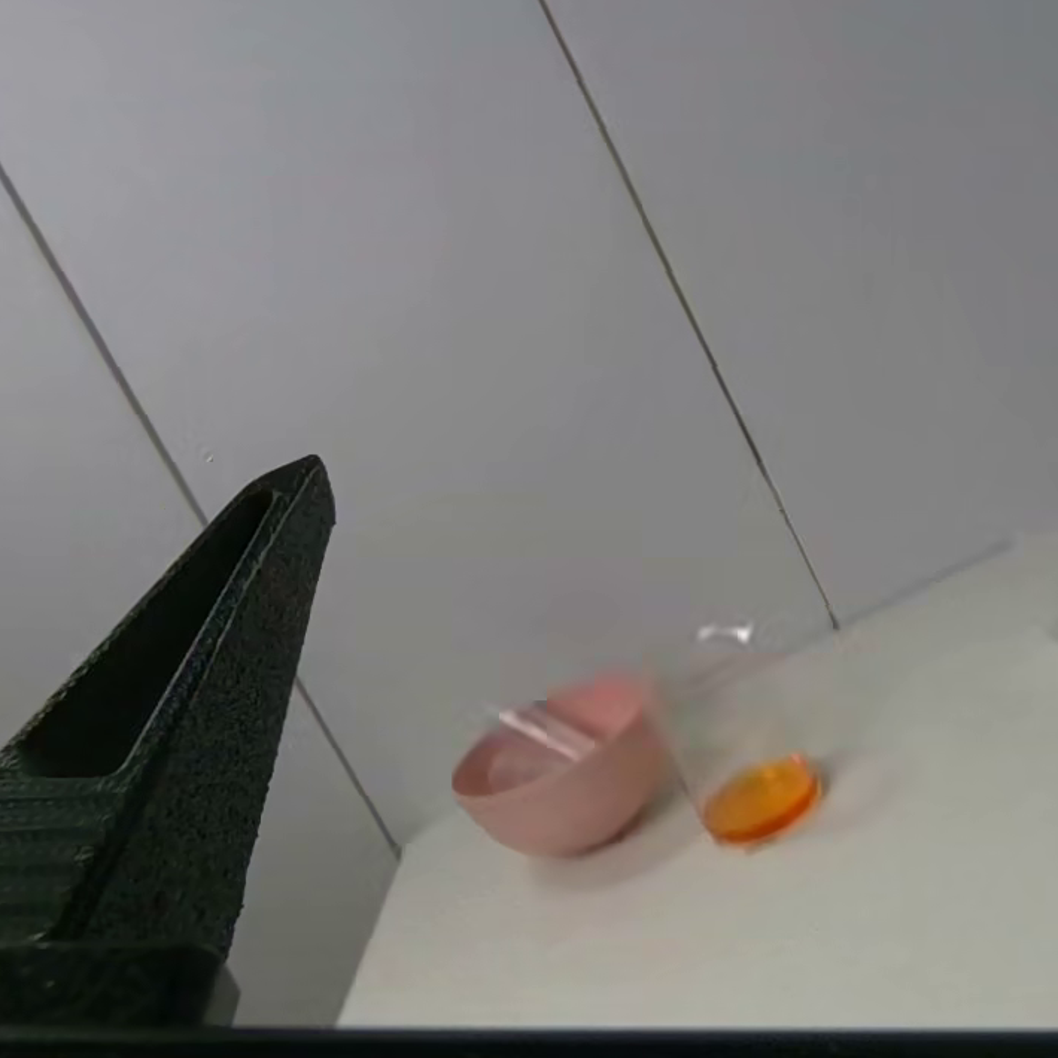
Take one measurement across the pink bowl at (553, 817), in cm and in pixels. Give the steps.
Physical size ≈ 12.4 cm
Opposite edges: (481, 828), (654, 724)
Size in the image = √((654 - 481)² + (828 - 724)²) = 202 px
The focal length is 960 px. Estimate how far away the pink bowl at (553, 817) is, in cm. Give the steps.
Depth = focal length × physical size / size in the image = 960 × 12.4 / 202 = 58.9 cm
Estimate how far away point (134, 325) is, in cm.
71.0
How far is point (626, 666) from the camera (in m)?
0.776
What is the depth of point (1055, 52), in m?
0.690
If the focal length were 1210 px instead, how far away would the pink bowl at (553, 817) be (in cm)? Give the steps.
Depth = focal length × physical size / size in the image = 1210 × 12.4 / 202 = 74.3 cm
